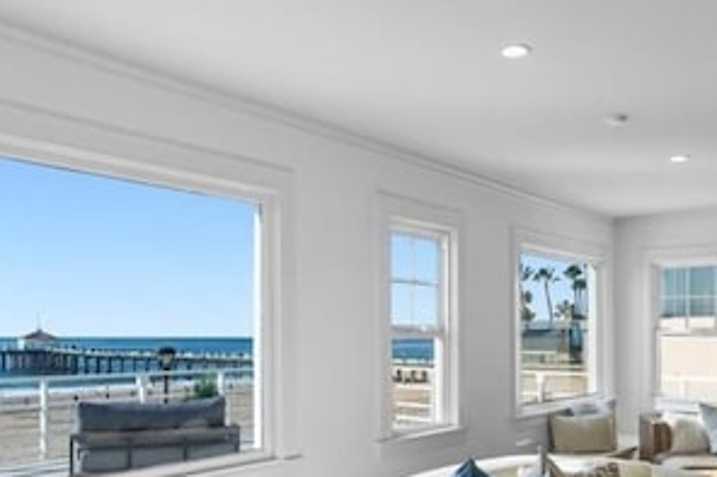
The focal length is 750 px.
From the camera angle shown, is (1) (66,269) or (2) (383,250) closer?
(1) (66,269)

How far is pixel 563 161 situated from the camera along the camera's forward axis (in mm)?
4826

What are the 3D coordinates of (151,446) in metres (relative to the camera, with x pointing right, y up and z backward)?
(-0.92, -0.94, -3.33)

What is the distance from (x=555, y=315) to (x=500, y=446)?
1.59 metres

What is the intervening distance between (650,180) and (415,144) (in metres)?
1.98

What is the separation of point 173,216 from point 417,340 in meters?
1.81

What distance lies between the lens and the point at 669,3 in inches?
103

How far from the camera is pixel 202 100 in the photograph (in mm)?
3558

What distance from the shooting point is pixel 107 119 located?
10.5 feet

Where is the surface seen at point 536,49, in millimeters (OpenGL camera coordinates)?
(705, 725, -3053)

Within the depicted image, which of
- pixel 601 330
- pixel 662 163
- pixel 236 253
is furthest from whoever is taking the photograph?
pixel 601 330

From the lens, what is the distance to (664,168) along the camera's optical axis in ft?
16.4

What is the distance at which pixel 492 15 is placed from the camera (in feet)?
9.03

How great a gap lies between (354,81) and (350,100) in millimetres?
265

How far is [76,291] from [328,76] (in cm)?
144

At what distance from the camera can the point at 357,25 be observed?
2.85 metres

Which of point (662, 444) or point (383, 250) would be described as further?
point (662, 444)

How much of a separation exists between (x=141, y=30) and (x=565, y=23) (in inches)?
60.6

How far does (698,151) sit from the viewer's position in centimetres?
456

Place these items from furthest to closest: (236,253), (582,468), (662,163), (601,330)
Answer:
(601,330) > (662,163) > (236,253) > (582,468)

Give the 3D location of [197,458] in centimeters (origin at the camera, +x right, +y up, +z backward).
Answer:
(-75, -104, -346)

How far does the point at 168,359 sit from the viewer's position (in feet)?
11.9

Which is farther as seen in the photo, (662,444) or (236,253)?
(662,444)
